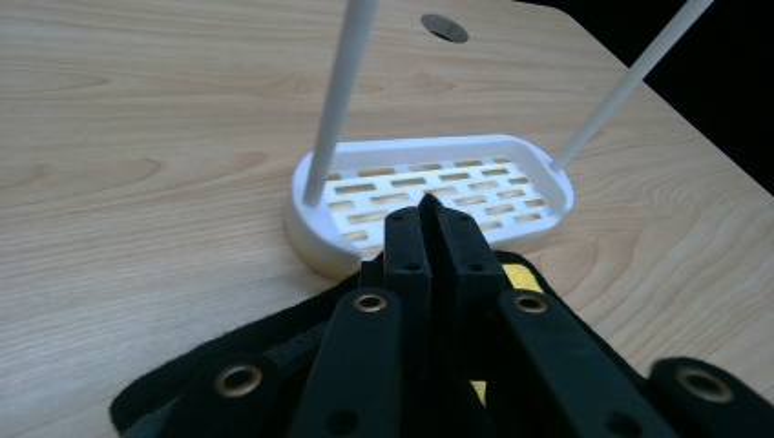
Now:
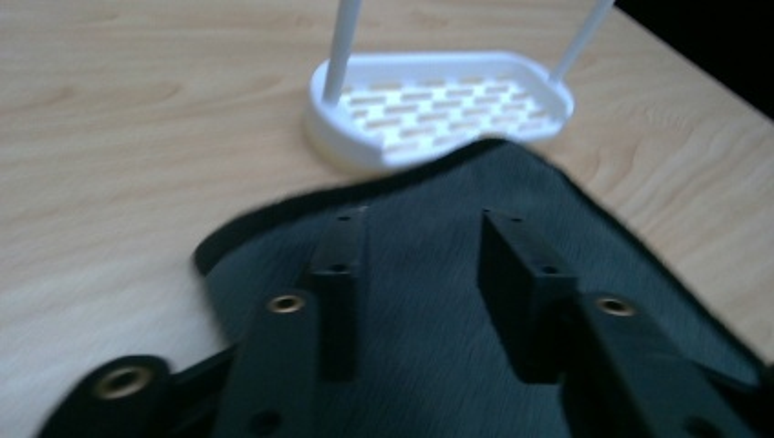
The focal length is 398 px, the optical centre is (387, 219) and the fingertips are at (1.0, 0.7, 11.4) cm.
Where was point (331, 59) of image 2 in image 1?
[315, 152]
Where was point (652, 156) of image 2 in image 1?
[654, 246]
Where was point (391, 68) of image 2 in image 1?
[382, 154]
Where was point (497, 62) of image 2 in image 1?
[497, 145]
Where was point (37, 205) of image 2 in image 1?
out of view
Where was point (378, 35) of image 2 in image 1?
[379, 101]
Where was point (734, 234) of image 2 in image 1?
[735, 345]
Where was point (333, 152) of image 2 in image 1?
[309, 253]
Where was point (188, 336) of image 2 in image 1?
out of view
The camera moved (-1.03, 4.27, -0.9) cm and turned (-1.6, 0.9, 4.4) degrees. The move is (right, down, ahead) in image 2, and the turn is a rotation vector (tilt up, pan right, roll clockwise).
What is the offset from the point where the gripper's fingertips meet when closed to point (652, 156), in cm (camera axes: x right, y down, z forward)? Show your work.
In image 1: (654, 246)
Lens distortion: small
With the camera's turn undone = (654, 246) rotated by (1.6, -0.9, -4.4) degrees = (646, 215)
Parallax in y = 215 − 156 = 59 px
Pixels from centre = 215 − 219 = -4 px
Depth = (focal length × move down − pixels from centre × move ahead) ÷ parallax = (398 × 4.27 − (-4) × (-0.9)) ÷ 59 = (1699.46 − 3.6) ÷ 59 = 1695.86 ÷ 59 = 28.7 cm
Right of the camera ≈ 19.3 cm
Down from the camera ≈ -4.7 cm
Offset = (right, down, depth) − fingertips = (19.3, -4.7, 28.7) − (1.0, 0.7, 11.4) = (18.3, -5.4, 17.3) cm
Between the fingers? no
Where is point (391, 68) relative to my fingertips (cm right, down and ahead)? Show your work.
In image 1: (382, 154)
Lens distortion: small
With the camera's turn undone = (382, 154) rotated by (1.6, -0.9, -4.4) degrees = (370, 143)
Parallax in y = 143 − 68 = 75 px
Pixels from centre = 143 − 219 = -76 px
Depth = (focal length × move down − pixels from centre × move ahead) ÷ parallax = (398 × 4.27 − (-76) × (-0.9)) ÷ 75 = (1699.46 − 68.4) ÷ 75 = 1631.06 ÷ 75 = 21.7 cm
Right of the camera = (x − centre x) × depth ÷ focal length = (391 − 387) × 21.7 ÷ 398 = 0.2 cm
Down from the camera = (y − centre y) × depth ÷ focal length = (68 − 219) × 21.7 ÷ 398 = -8.2 cm
Offset = (right, down, depth) − fingertips = (0.2, -8.2, 21.7) − (1.0, 0.7, 11.4) = (-0.8, -8.9, 10.3) cm
Between the fingers? no
